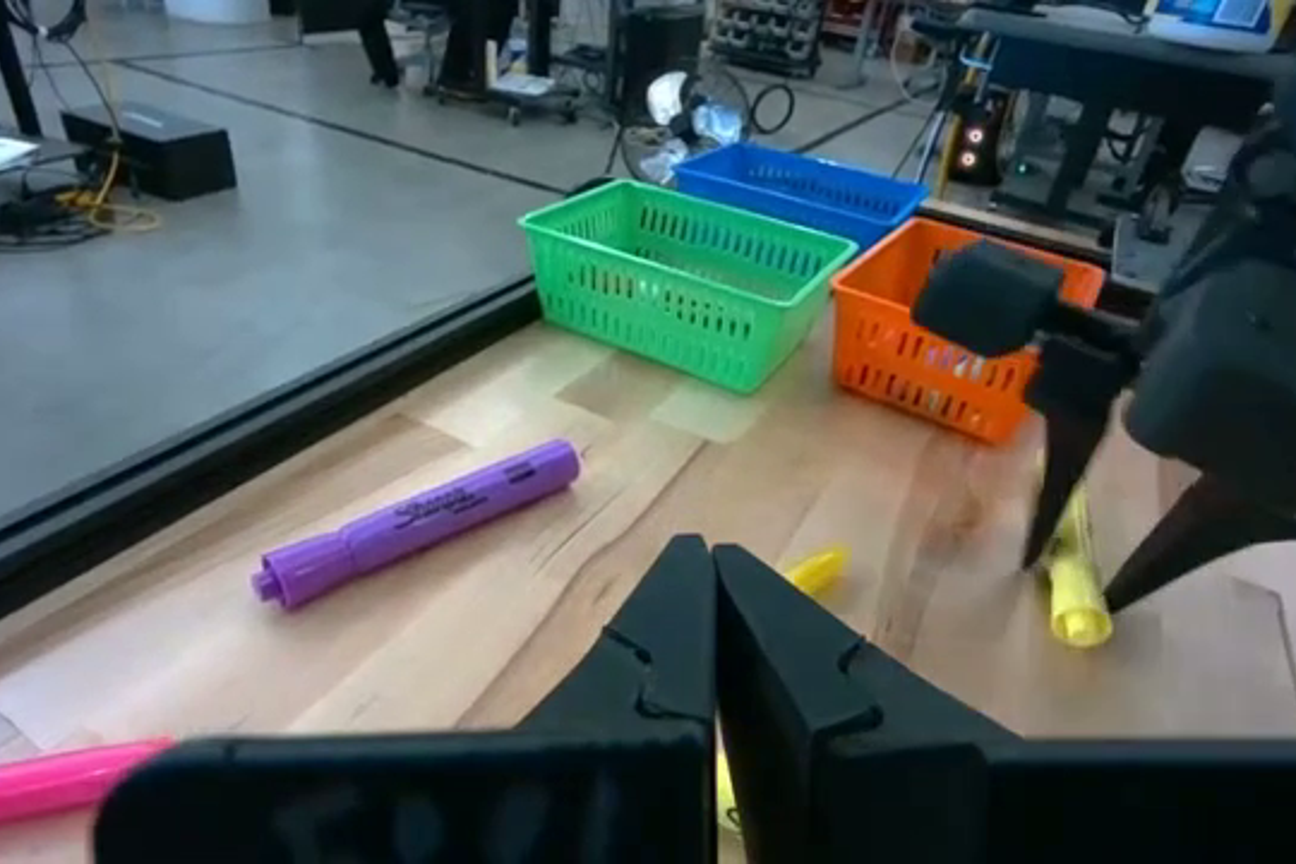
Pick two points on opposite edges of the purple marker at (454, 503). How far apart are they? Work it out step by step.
Actual size ≈ 12.0 cm
Opposite edges: (254, 592), (575, 450)
Size in pixels = √((575 - 254)² + (592 - 450)²) = 351 px
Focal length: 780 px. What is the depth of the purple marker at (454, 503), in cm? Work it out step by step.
Depth = focal length · actual size / size in pixels = 780 · 12.0 / 351 = 26.7 cm
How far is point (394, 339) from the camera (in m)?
0.354
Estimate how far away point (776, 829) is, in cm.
7.2
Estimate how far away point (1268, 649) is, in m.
0.277
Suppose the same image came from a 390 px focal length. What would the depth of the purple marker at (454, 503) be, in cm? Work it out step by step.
Depth = focal length · actual size / size in pixels = 390 · 12.0 / 351 = 13.3 cm
